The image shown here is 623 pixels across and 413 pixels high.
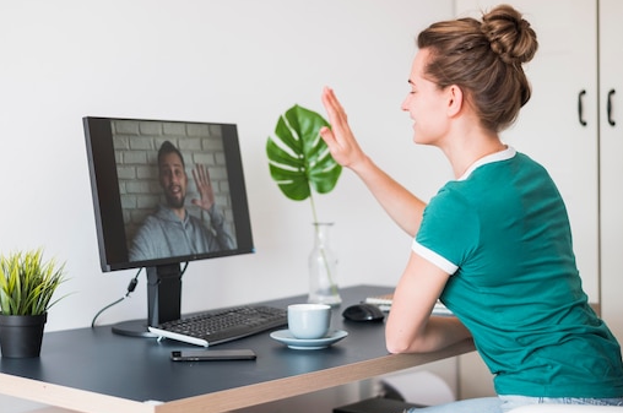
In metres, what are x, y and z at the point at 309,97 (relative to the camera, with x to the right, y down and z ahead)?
(-0.01, -0.34, 3.00)

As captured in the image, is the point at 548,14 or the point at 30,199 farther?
the point at 548,14

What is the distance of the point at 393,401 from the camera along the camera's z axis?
267 cm

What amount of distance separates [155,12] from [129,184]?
0.63 metres

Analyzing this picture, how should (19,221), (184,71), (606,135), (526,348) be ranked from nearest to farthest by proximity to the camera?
(526,348)
(19,221)
(184,71)
(606,135)

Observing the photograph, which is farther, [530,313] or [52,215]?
[52,215]

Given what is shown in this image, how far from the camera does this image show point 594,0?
3253 mm

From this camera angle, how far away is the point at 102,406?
1.52m

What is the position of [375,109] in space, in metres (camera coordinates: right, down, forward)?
(0.22, -0.33, 3.27)

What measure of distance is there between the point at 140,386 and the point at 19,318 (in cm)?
39

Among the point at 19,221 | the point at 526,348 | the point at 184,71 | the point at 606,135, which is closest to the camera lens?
the point at 526,348

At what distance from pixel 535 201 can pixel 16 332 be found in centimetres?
103

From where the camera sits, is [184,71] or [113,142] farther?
[184,71]

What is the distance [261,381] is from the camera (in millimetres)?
1624

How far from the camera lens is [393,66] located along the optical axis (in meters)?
3.34

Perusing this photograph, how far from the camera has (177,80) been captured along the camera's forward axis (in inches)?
101

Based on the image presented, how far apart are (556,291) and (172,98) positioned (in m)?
1.21

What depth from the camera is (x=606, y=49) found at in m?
3.24

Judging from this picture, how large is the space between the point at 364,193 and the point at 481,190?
4.75 ft

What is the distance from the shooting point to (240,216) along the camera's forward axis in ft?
7.83

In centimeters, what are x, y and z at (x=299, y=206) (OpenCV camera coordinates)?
(-4, 0, 298)

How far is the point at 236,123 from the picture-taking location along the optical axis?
275cm

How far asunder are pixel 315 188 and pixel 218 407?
1.19m
